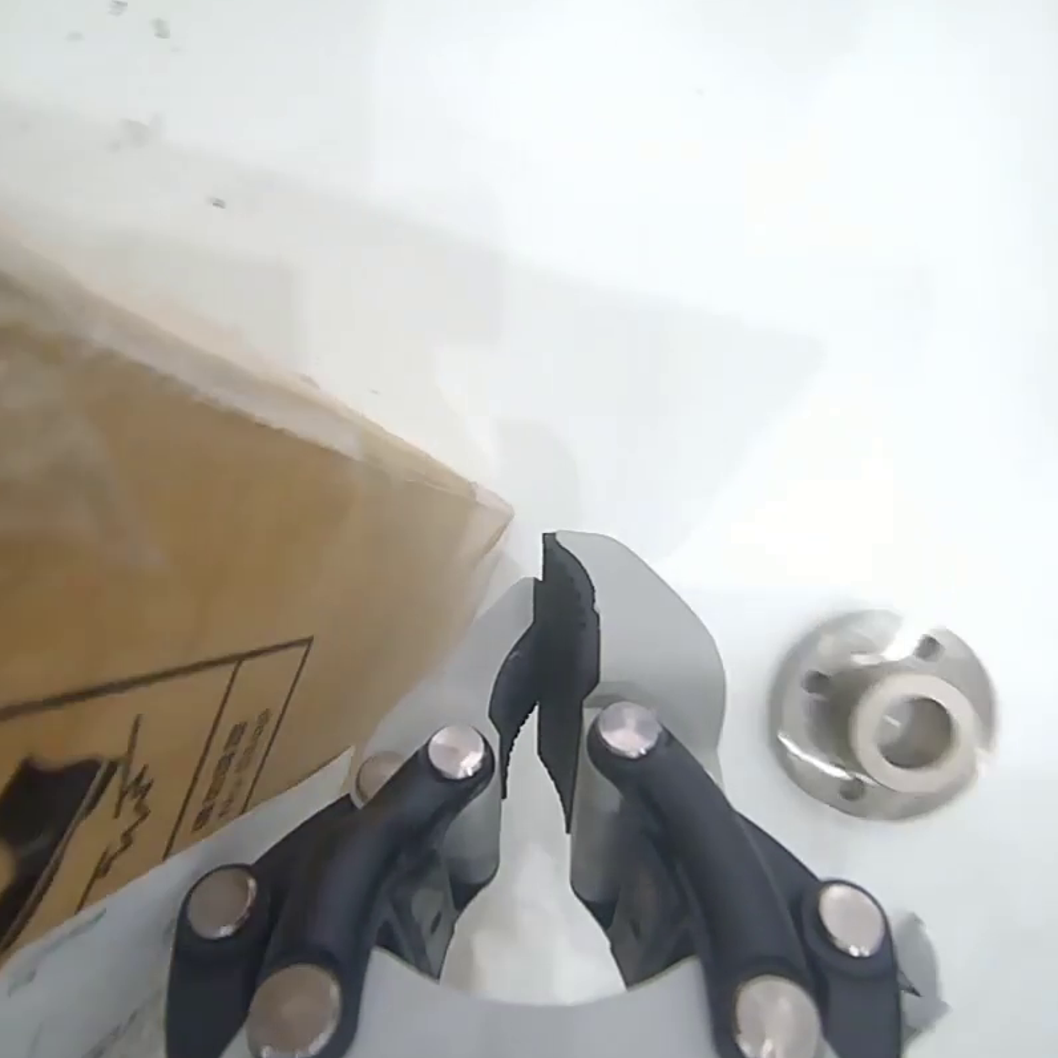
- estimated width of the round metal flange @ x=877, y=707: 6.1 cm
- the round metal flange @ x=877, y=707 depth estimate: 16.4 cm
